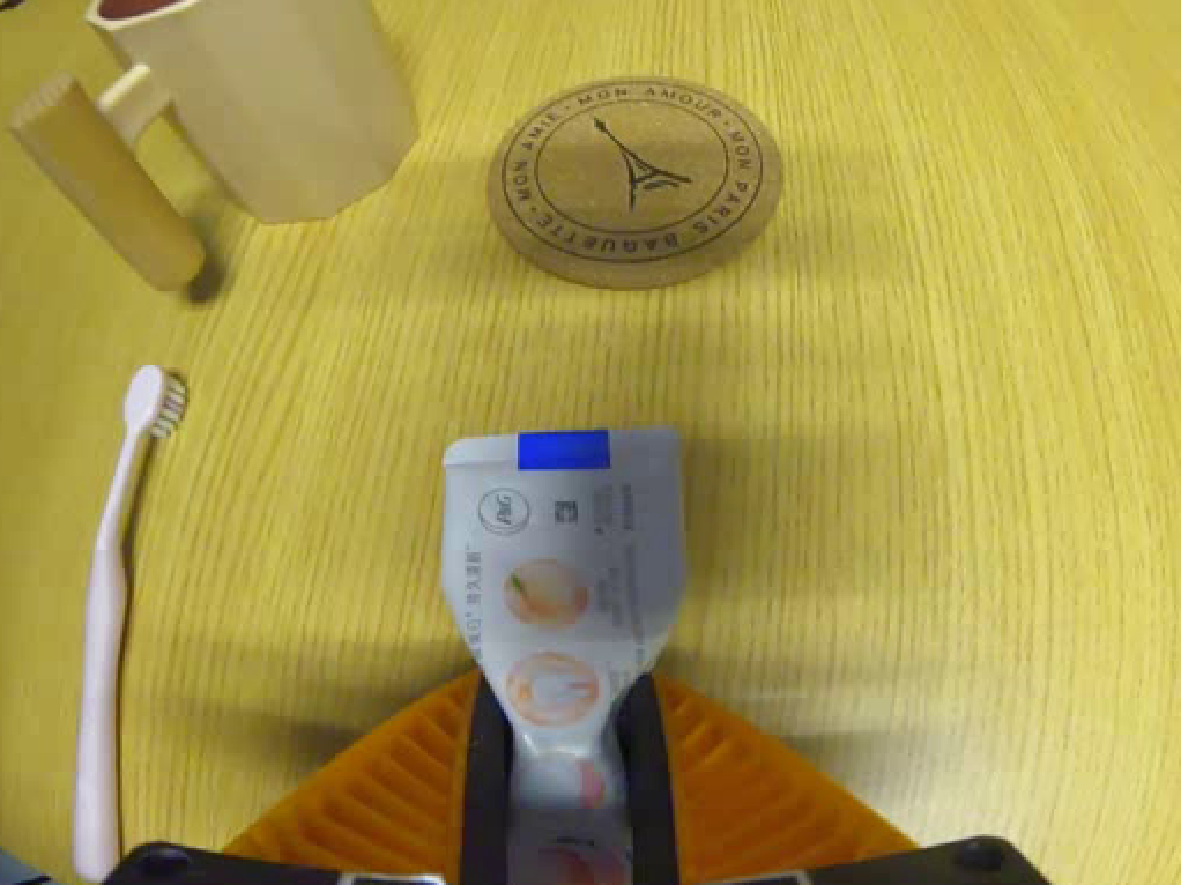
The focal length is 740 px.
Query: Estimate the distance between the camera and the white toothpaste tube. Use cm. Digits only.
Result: 13.6
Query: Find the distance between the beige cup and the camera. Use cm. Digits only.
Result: 17.2
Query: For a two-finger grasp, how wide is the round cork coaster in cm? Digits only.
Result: 9.5
